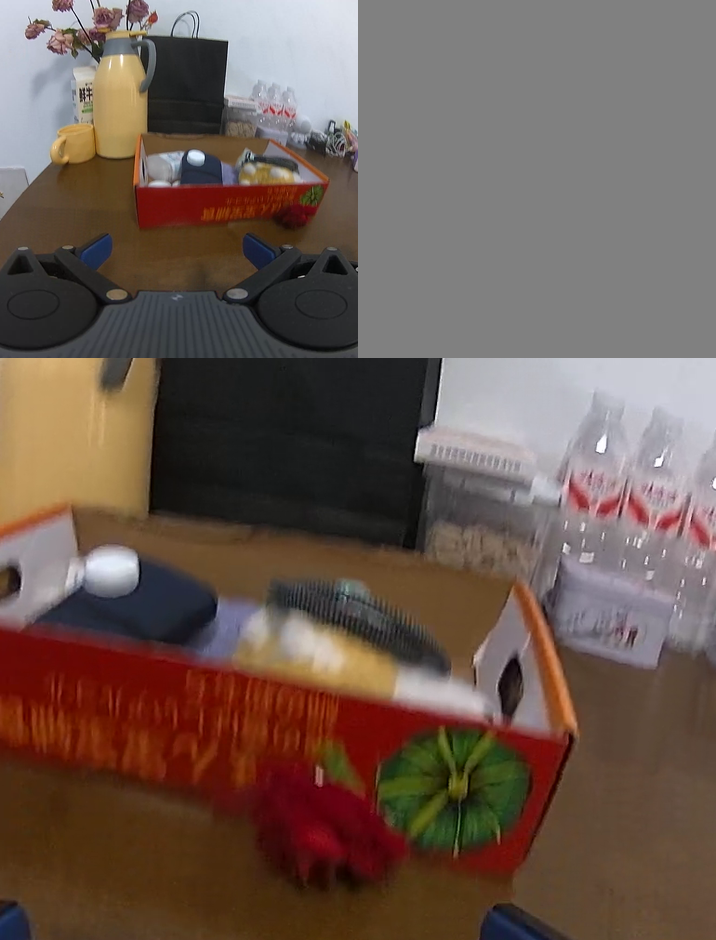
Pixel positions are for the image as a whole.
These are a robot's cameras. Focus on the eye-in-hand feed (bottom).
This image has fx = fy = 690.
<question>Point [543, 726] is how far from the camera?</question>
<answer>about 27.9 centimetres</answer>
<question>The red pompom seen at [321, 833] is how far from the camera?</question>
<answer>about 22.8 centimetres</answer>
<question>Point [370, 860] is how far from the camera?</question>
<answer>about 23.4 centimetres</answer>
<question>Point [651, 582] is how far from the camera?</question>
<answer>about 62.7 centimetres</answer>
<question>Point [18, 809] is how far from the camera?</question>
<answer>about 25.5 centimetres</answer>
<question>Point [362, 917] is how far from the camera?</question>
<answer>about 23.7 centimetres</answer>
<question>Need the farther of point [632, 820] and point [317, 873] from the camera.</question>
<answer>point [632, 820]</answer>
